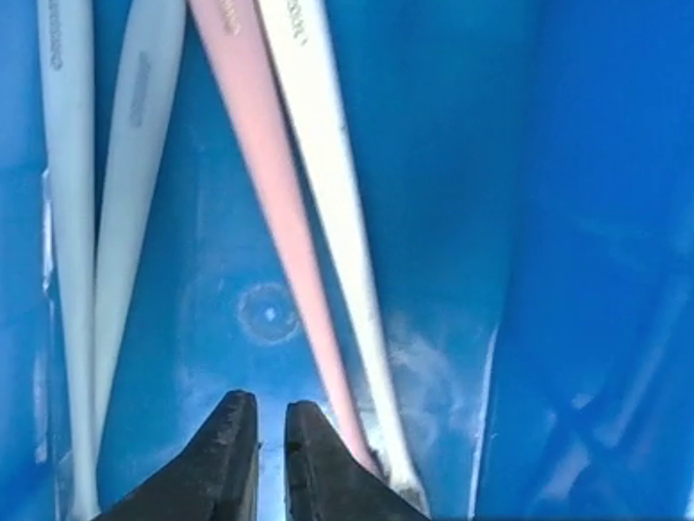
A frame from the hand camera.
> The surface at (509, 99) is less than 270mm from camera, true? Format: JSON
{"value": true}
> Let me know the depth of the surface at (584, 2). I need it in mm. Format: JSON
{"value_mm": 173}
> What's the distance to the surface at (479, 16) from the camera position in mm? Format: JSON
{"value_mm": 200}
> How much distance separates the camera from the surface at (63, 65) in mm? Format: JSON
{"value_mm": 189}
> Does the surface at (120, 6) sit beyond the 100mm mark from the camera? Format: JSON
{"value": true}
